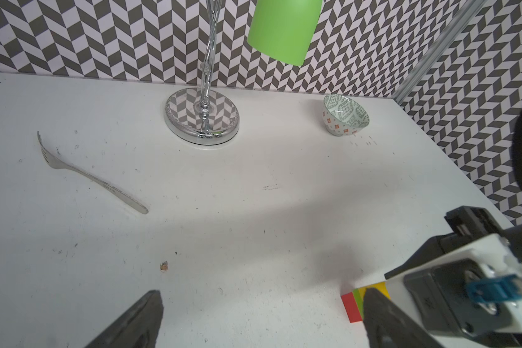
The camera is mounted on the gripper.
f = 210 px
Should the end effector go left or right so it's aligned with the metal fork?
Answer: Left.
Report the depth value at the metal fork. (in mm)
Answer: 287 mm.
